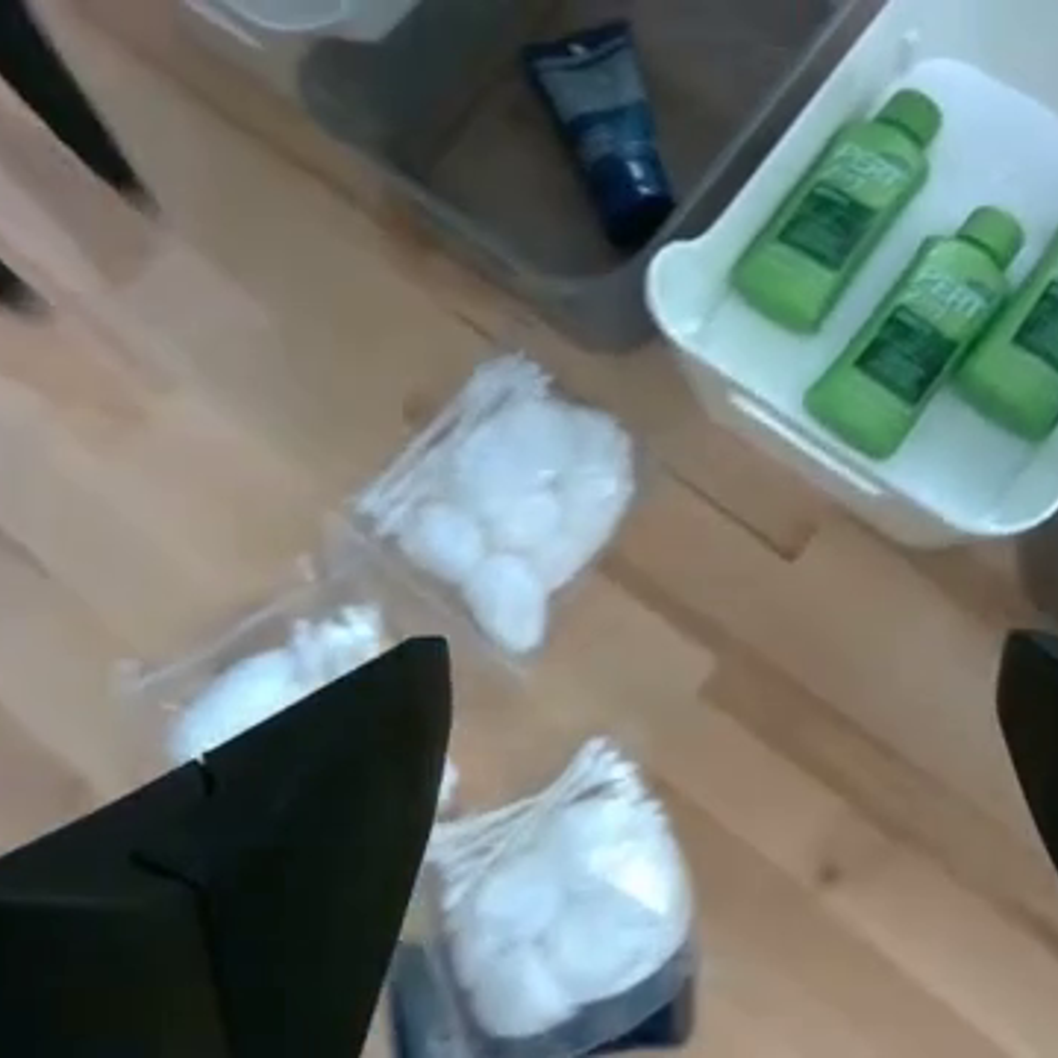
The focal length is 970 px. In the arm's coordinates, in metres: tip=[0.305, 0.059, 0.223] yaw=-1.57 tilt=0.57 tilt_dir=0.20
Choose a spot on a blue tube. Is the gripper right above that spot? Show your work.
Blue tube: pixel (580, 69)
Going straight down, the gripper lands at: (769, 706)
Offset right in the picture ~ -0.070 m
Offset up in the picture ~ 0.247 m
Picture right, in the arm's axes = (cos(yaw), sin(yaw)) = (cos(-1.57), sin(-1.57)) = (0.001, -1.000)
Picture up, in the arm's axes = (-sin(yaw), cos(yaw)) = (1.000, 0.001)
Move = offset right * picture right + offset up * picture up = -0.070 * (0.001, -1.000) + 0.247 * (1.000, 0.001) = (0.247, 0.070) m
New position = tip + move = (0.305, 0.059) + (0.247, 0.070) = (0.552, 0.129) m
Length of the move = sqrt(0.247**2 + 0.070**2) = 0.257 m
Lined up (within 0.02 m)? 0.257 >= 0.02, so no
